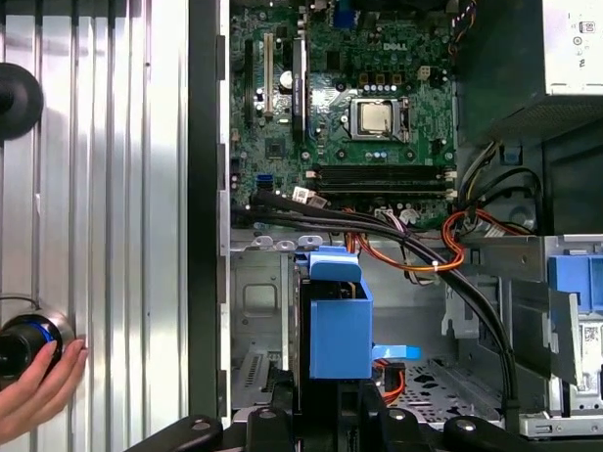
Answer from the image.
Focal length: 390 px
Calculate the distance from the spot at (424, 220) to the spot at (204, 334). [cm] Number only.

26.9

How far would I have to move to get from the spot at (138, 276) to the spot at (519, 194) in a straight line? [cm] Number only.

43.4

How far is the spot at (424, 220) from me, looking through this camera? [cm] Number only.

41.8

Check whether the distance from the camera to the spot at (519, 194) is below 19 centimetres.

nope

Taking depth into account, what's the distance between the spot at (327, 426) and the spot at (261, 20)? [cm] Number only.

41.8

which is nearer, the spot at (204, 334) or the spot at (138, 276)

spot at (204, 334)

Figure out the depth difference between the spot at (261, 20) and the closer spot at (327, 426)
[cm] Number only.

29.7

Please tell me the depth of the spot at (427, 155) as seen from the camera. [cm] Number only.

42.2

